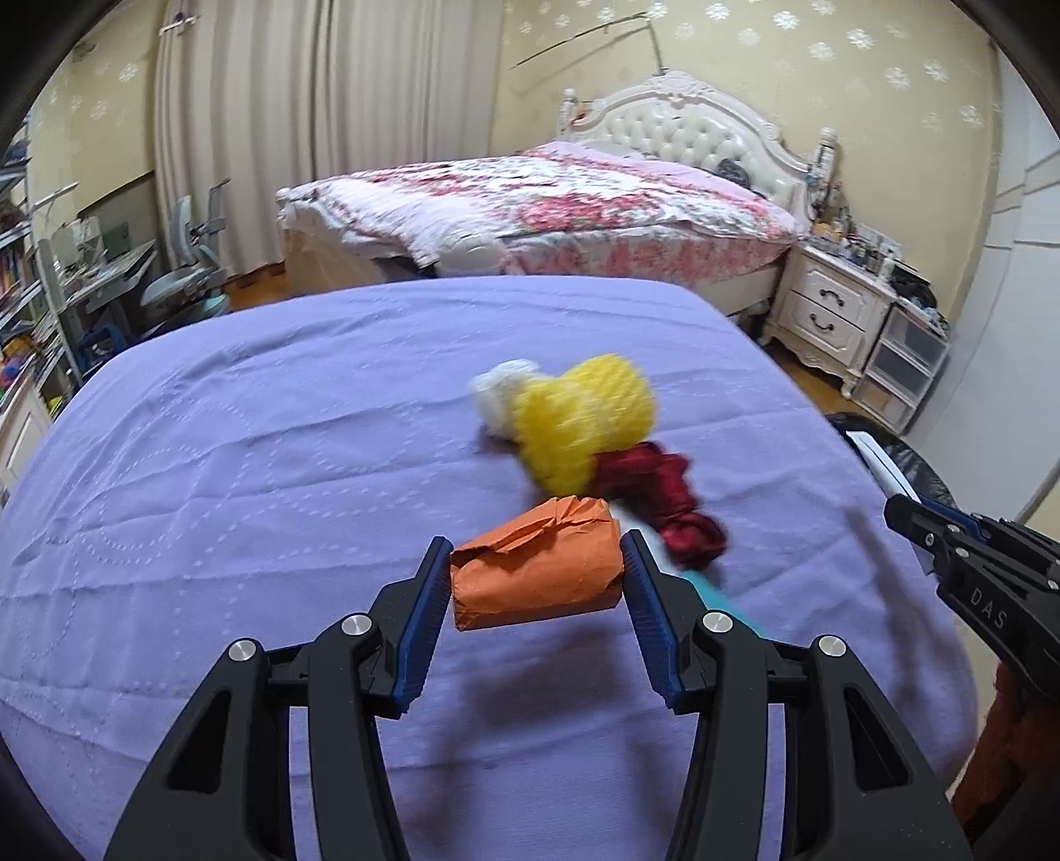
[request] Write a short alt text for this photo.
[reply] A gripper holds a crumpled orange packet above a cloth-covered surface in a bedroom.
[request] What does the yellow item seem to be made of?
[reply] It seems to be made of soft foam netting.
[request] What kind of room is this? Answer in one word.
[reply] Bedroom
[request] So how far away from us is the orange paper wad at [537, 570] in this picture? Round it.
[reply] 4in
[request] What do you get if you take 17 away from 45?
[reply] Taking 17 away from 45 leaves 28.
